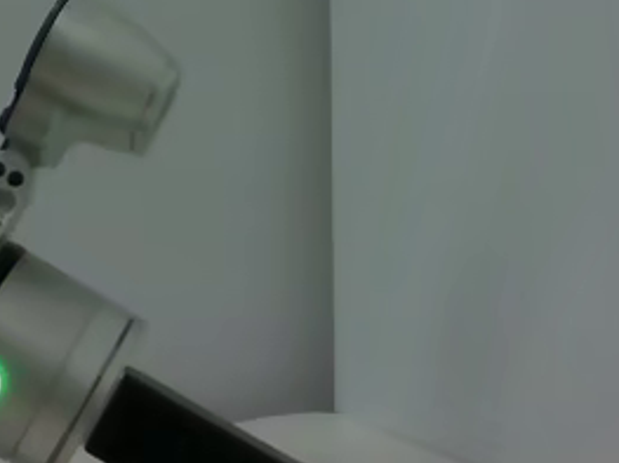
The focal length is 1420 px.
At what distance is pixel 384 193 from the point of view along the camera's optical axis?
855 millimetres

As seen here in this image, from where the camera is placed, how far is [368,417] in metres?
0.89

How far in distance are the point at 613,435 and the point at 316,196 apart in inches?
11.52

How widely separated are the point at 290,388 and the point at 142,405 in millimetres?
524

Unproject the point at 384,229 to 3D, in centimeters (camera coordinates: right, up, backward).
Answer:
(4.5, 0.2, -85.8)

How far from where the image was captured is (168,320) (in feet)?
2.89

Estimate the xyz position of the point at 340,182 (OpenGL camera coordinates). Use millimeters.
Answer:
(20, 31, -905)

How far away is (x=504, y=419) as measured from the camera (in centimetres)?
76.9

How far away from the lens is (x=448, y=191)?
2.618ft

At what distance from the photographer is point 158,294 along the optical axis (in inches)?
34.40

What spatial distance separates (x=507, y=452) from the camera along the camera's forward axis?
2.527 ft

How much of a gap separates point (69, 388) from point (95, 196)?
1.502 feet

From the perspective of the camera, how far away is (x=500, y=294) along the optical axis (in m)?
0.77

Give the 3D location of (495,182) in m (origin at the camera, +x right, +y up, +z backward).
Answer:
(0.098, 0.026, -0.760)

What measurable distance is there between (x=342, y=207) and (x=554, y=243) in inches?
8.26

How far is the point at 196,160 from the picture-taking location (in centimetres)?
87.4
